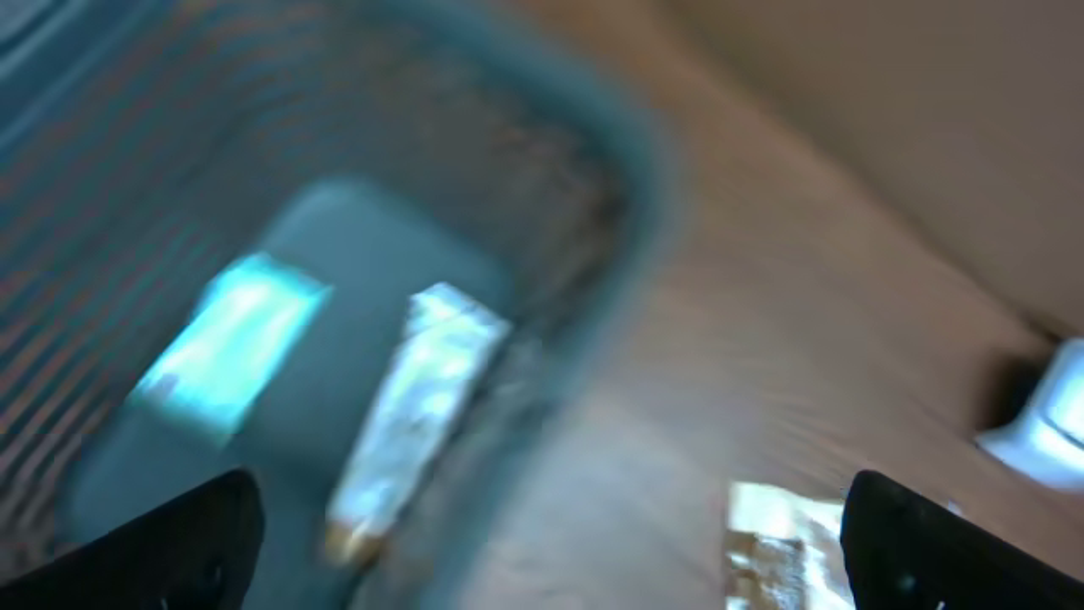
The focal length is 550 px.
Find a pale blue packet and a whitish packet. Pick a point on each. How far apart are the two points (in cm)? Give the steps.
Pale blue packet: pixel (229, 331), depth ≈ 44.6 cm
Whitish packet: pixel (415, 415), depth ≈ 45.3 cm
Offset across the image ≈ 16.6 cm
Depth offset = 45.3 - 44.6 = 0.7 cm
Straight-line distance = √(offset across the image² + depth offset²) = √(16.6² + 0.7²) = 16.6 cm
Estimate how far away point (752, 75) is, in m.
0.634
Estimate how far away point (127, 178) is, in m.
0.330
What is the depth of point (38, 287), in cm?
31.8
